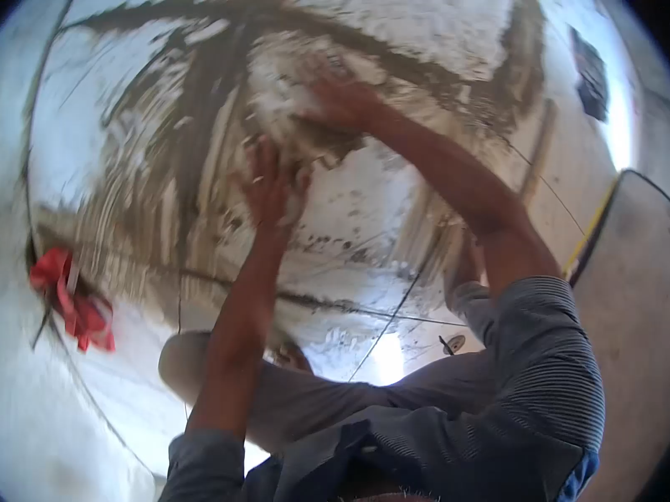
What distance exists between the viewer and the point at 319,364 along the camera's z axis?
66.5 cm

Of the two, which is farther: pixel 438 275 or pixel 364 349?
pixel 364 349

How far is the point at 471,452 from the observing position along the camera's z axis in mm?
113

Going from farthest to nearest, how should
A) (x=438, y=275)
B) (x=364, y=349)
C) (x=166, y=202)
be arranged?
(x=364, y=349) → (x=438, y=275) → (x=166, y=202)

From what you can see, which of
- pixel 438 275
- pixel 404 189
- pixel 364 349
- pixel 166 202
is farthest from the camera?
pixel 364 349

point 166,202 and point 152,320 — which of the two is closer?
point 166,202

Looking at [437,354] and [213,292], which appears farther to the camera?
[437,354]

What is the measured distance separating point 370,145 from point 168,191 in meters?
0.369

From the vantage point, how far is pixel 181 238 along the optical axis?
0.434 meters

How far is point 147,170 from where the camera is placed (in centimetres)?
35.5

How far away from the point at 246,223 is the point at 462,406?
45.4 centimetres

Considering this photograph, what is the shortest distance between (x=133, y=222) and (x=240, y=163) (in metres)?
0.254

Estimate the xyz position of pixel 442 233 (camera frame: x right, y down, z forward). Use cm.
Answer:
(23.8, -4.1, 53.6)

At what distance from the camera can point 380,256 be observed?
53.1 centimetres

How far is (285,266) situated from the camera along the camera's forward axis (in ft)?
1.650

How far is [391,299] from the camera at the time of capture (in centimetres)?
59.7

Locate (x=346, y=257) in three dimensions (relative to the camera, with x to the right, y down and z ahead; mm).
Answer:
(23, 13, 519)

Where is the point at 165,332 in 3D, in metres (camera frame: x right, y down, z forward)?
(-0.424, 0.201, 0.521)

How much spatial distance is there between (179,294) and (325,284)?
1.071 feet

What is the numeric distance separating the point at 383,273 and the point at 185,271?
42.4 cm

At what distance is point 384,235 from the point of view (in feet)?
1.668

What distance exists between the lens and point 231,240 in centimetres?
45.5

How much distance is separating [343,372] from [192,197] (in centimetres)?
61.5
